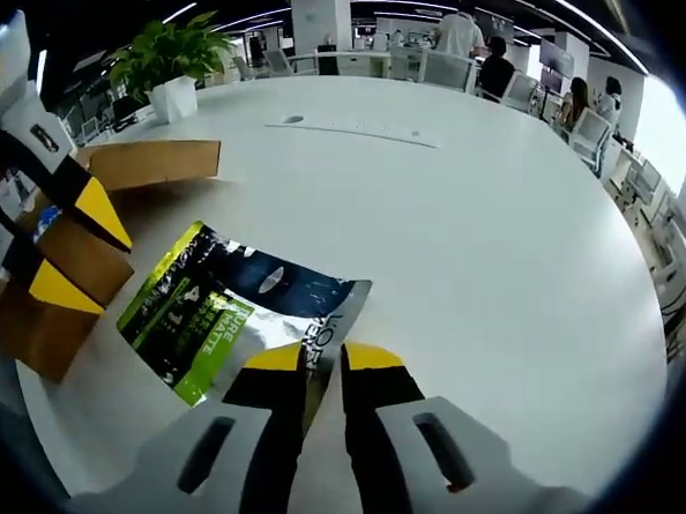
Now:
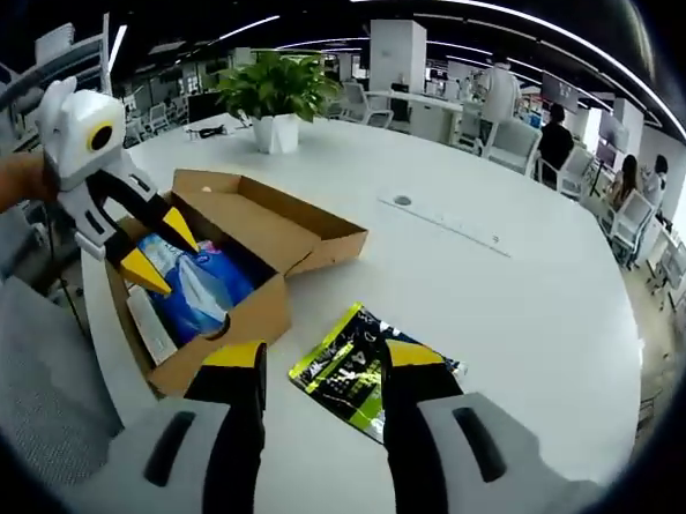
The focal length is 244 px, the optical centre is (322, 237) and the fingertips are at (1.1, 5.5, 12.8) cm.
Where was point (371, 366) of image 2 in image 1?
[204, 304]
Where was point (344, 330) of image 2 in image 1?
[179, 261]
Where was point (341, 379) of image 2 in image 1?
[167, 327]
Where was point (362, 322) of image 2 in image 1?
[202, 247]
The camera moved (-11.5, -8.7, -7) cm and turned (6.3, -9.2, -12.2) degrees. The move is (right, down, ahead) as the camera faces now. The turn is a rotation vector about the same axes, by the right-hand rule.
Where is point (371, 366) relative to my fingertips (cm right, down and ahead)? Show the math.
Match in image 1: (204, 304)
Lens distortion: too large to triangulate
Depth by eye: about 22.4 cm
Right of the camera: about 5.1 cm
Down from the camera: about 13.4 cm
From the fingertips = (right, down, depth) - fingertips = (5.1, 13.4, 22.4) - (1.1, 5.5, 12.8) = (4.0, 7.9, 9.6) cm
Between the fingers? no
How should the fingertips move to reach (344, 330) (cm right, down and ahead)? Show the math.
Match in image 1: (179, 261)
Lens distortion: too large to triangulate
Depth by eye: about 25.6 cm
Right of the camera: about 2.5 cm
Down from the camera: about 10.4 cm
From the fingertips = (right, down, depth) - fingertips = (2.5, 10.4, 25.6) - (1.1, 5.5, 12.8) = (1.4, 4.9, 12.8) cm
Between the fingers? no
